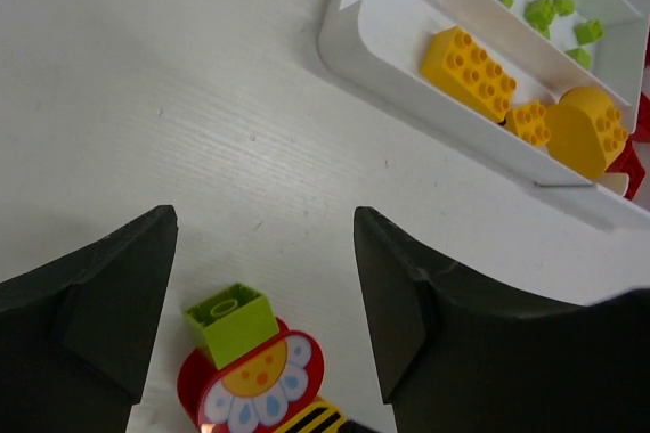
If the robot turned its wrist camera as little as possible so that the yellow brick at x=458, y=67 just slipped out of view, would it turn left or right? Left.
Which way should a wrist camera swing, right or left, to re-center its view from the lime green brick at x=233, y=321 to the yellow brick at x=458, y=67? Right.
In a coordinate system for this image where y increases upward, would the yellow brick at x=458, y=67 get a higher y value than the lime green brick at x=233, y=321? Yes.
